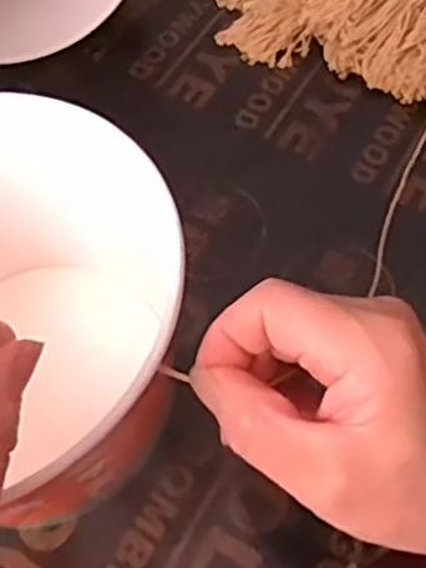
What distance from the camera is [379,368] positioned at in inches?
9.37

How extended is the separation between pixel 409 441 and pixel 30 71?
0.36 metres

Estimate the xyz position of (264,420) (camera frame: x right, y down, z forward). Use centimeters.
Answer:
(1.7, 4.3, 25.0)

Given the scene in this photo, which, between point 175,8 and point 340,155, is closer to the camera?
point 340,155

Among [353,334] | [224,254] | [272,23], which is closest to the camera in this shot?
[353,334]

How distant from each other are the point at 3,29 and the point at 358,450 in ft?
1.13

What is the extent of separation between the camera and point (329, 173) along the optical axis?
448 millimetres

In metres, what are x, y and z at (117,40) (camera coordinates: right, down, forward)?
(-0.065, -0.166, 0.498)

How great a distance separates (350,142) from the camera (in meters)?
0.46

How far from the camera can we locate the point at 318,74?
1.538 ft

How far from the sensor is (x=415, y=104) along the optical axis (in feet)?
1.50

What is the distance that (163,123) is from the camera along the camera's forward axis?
0.47m

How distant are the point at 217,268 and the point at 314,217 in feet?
0.21

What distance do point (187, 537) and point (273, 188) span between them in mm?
193

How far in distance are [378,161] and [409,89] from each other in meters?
0.05

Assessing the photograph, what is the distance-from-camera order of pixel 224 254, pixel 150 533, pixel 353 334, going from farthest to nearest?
pixel 224 254 → pixel 150 533 → pixel 353 334

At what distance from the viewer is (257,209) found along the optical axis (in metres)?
0.44

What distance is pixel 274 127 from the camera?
458 millimetres

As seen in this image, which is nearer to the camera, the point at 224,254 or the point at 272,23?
the point at 224,254

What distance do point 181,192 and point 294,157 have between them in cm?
7.2

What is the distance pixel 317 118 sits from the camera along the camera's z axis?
0.46m

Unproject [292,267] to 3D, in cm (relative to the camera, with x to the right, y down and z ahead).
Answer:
(4.5, -1.0, 42.2)

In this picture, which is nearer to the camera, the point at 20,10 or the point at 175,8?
the point at 20,10
